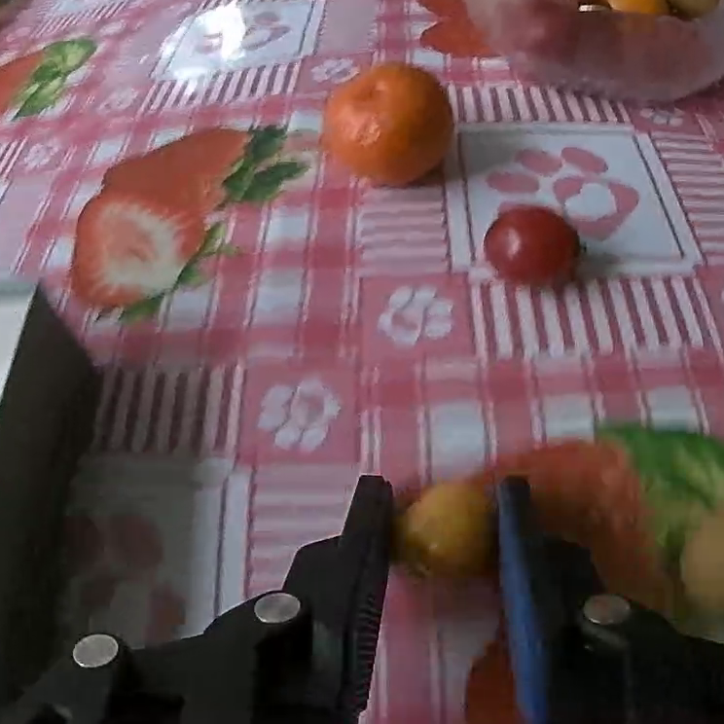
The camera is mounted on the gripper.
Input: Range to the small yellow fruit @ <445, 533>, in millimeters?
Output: 110
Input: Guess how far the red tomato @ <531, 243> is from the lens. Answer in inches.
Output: 6.0
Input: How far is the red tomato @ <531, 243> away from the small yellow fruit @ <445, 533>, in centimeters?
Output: 7.8
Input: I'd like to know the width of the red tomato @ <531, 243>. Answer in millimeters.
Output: 25
